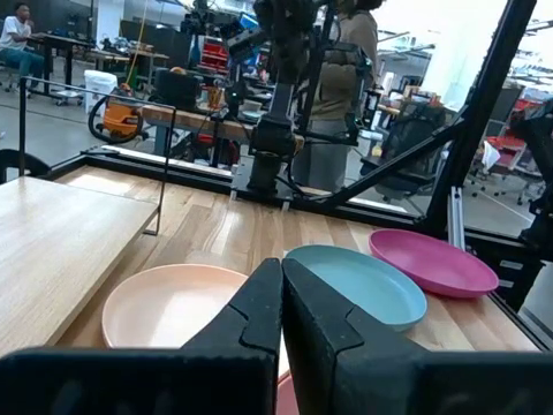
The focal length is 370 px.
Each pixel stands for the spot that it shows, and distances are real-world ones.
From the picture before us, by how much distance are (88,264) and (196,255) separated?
0.171m

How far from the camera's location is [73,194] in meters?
0.503

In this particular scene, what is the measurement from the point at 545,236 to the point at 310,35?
0.632 meters

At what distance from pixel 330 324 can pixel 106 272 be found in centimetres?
35.3

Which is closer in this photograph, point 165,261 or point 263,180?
point 165,261

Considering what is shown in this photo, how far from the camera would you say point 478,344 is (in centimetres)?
48.5

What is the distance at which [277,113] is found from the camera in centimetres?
66.6

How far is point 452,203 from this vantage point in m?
0.768

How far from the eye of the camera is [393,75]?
4.597 metres

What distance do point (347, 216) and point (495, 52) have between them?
0.428 m

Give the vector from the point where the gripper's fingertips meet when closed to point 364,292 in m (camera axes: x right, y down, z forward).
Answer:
(0.119, 0.098, 0.419)

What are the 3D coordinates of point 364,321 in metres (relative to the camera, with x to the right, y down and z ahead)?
(0.016, 0.021, 0.069)

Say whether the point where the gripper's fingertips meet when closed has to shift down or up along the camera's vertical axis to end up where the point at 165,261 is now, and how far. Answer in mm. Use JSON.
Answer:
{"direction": "down", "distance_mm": 51}

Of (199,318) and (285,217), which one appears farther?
(285,217)

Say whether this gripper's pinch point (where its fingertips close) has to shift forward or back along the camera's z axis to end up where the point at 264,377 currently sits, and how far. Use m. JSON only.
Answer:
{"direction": "back", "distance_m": 0.076}

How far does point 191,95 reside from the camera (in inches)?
74.46

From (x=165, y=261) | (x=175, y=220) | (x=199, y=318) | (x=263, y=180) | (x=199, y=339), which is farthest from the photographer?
(x=263, y=180)

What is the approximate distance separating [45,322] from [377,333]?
0.999ft

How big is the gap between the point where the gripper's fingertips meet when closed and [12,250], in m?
0.365

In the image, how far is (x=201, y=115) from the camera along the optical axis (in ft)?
5.891

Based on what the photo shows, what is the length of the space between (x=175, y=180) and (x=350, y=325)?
743 mm

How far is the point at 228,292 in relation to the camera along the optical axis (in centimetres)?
44.4

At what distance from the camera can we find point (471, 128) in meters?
0.770

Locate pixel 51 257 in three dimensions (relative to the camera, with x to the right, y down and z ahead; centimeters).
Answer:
(-22.8, 5.1, 35.9)

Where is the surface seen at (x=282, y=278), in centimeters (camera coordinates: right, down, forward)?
(0.1, 1.7, 8.9)

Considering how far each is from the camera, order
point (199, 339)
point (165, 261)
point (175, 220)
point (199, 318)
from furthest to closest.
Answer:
1. point (175, 220)
2. point (165, 261)
3. point (199, 318)
4. point (199, 339)

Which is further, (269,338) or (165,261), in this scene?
(165,261)
